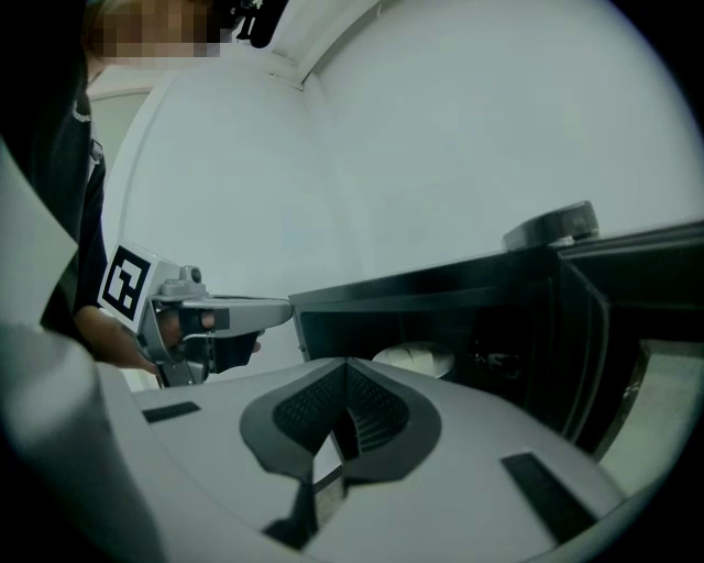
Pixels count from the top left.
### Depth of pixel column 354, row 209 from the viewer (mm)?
~782 mm

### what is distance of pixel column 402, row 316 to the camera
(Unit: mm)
~490 mm

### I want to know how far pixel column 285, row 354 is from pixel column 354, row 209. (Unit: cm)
~73.0 cm

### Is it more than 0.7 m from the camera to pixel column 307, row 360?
no

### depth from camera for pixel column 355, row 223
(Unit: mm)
~787 mm

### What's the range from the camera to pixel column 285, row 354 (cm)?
~61.4 cm

